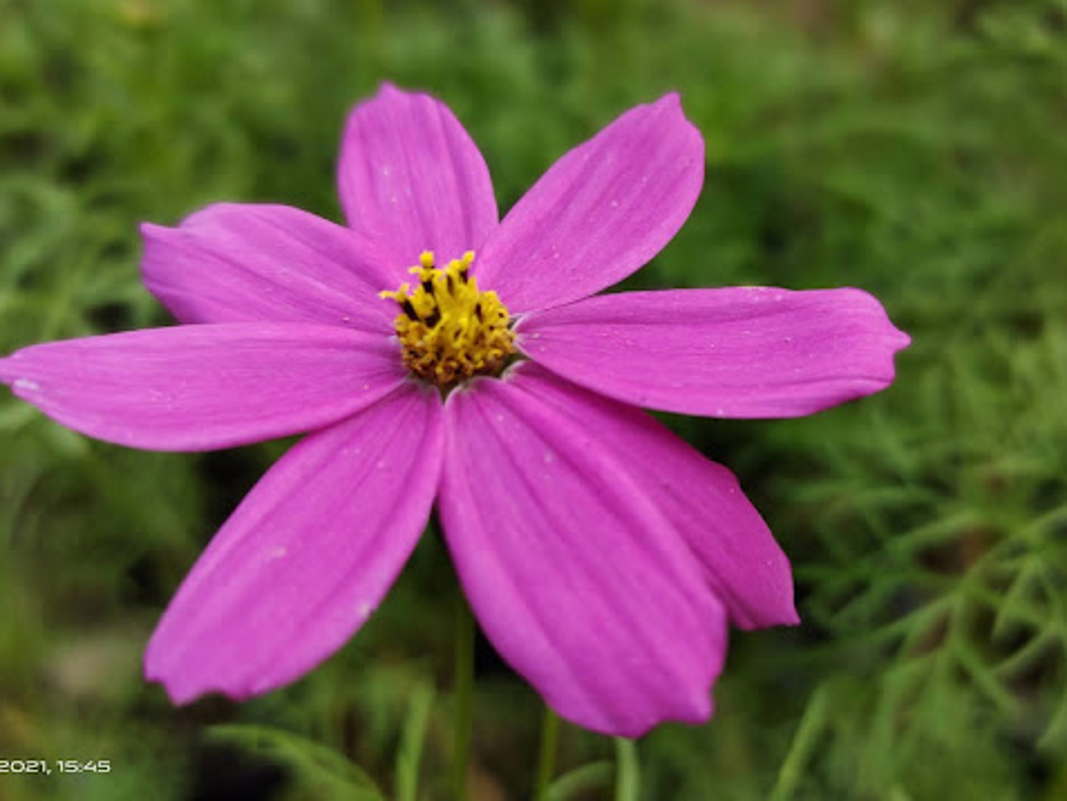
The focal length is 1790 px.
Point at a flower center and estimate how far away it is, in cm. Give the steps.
Position in the image: (450, 323)
Endpoints: (421, 253), (479, 374)
Span in the image = sqrt((479 - 421)^2 + (374 - 253)^2) = 134 px
Real span ≈ 1.1 cm
Depth = focal length * real span / span in the image = 1790 * 1.1 / 134 = 14.7 cm
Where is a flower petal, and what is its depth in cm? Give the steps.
Position in the image: (204, 381)
Endpoints: (3, 381), (405, 372)
Span in the image = sqrt((405 - 3)^2 + (381 - 372)^2) = 402 px
Real span ≈ 3.0 cm
Depth = focal length * real span / span in the image = 1790 * 3.0 / 402 = 13.4 cm
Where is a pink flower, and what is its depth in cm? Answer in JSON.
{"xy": [466, 415], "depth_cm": 13.7}
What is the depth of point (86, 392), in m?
0.128
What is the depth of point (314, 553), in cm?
12.5
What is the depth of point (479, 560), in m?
0.124
